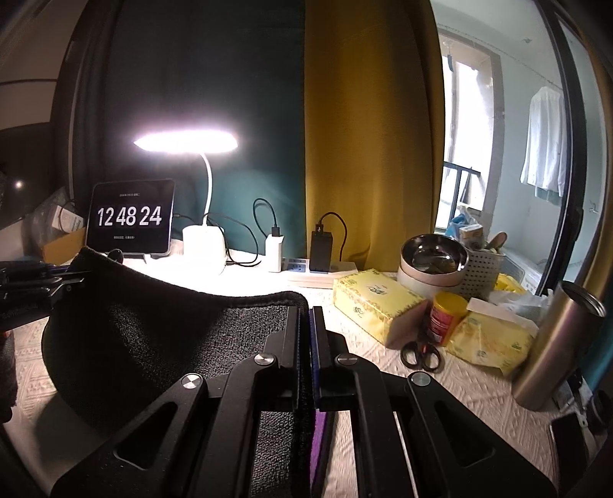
[INFO] measured depth of the spot at pixel (462,244): 354 millimetres.
[INFO] depth of the spot at pixel (324,162): 429 millimetres.
[INFO] the spot at pixel (194,303)/the spot at pixel (167,183) farther from lens: The spot at pixel (167,183).
[INFO] the spot at pixel (288,260) camera depth: 465 millimetres.
[INFO] distance the spot at pixel (288,260) to the spot at pixel (462,244): 334 millimetres.
[INFO] measured depth of the spot at pixel (435,309): 287 millimetres.
[INFO] depth of the spot at pixel (122,249): 430 millimetres.
